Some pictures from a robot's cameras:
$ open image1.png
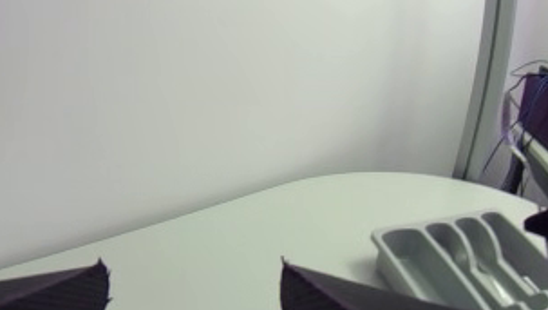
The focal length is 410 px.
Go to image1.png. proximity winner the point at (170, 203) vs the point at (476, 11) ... the point at (170, 203)
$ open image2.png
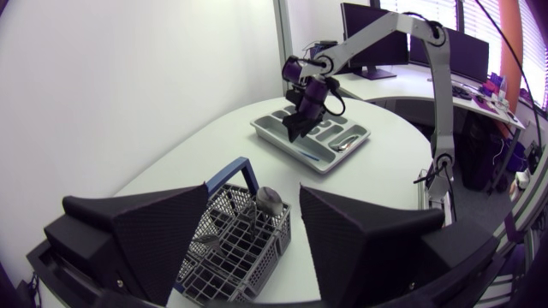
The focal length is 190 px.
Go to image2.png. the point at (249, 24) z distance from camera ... 101.2 centimeters
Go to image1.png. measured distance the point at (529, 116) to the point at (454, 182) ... 59.7 centimeters
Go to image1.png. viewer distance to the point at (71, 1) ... 47.8 centimeters
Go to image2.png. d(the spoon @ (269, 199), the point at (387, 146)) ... 55.0 centimeters
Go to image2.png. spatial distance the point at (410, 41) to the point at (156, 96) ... 182.6 centimeters
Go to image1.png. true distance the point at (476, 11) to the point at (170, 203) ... 108.3 centimeters
